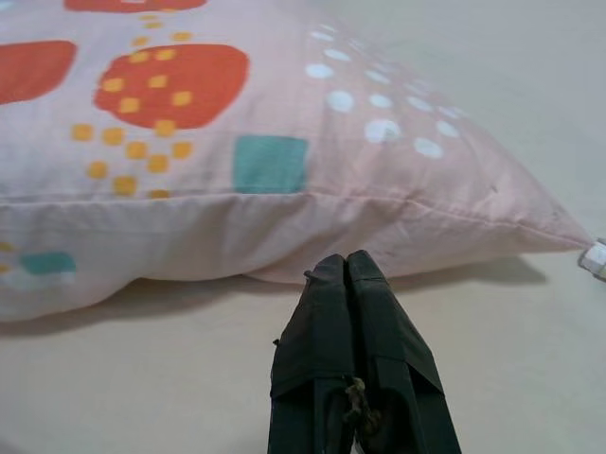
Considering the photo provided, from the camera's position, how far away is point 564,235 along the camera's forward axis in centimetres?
22.3

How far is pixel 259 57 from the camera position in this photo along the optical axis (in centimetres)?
21.3

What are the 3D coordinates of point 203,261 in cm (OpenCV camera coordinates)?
(-5.9, 2.2, 22.8)

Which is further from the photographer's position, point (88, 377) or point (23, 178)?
point (88, 377)

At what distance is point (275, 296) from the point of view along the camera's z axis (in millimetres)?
272

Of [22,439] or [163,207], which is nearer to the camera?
[163,207]

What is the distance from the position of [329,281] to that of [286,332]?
14mm

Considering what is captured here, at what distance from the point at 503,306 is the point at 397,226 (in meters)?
0.10

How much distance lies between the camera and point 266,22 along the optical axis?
0.757 feet

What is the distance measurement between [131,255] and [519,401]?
22.6cm

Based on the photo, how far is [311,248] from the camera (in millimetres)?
220

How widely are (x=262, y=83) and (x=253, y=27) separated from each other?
0.152 ft

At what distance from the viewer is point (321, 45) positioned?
227 mm

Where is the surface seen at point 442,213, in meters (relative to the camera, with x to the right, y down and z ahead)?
(0.077, -0.006, 0.214)

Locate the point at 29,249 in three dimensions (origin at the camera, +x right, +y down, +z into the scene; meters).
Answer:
(-0.143, 0.013, 0.201)

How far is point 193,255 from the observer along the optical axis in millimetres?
222

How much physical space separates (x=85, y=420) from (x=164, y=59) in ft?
0.72

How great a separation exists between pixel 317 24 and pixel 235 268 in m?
0.16

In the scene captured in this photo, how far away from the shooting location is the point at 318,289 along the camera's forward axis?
0.265 ft

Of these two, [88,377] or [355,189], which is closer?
[355,189]

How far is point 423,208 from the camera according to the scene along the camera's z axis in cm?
21.3
